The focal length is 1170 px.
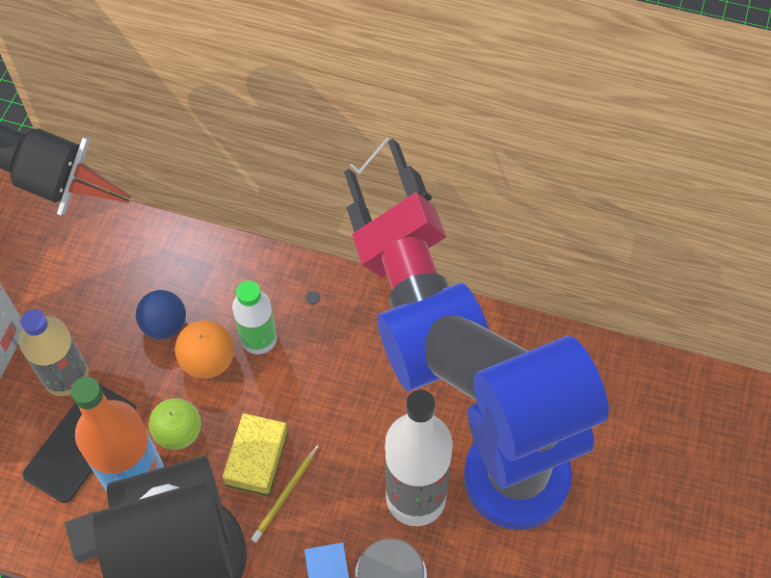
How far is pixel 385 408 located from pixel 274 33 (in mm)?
560

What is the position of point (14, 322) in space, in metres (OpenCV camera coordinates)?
(-0.494, 0.044, 1.566)

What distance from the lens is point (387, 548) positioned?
4.394 feet

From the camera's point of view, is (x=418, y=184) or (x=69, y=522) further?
(x=418, y=184)

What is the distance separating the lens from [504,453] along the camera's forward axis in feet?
4.150

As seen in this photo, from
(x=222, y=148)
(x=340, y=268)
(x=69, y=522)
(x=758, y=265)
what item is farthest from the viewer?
(x=222, y=148)

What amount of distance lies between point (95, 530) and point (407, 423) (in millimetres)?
342

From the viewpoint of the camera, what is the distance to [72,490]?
1.485m

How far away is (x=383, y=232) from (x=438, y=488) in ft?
1.136

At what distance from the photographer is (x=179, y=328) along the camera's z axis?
5.147 feet

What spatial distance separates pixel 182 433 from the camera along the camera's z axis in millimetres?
1476

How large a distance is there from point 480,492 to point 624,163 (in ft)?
1.761

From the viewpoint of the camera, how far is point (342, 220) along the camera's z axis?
2060mm

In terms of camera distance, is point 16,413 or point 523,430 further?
point 16,413

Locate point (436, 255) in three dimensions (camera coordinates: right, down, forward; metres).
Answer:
(0.089, -0.059, 2.066)

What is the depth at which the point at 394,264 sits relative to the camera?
1479 mm

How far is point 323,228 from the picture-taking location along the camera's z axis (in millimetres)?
2107
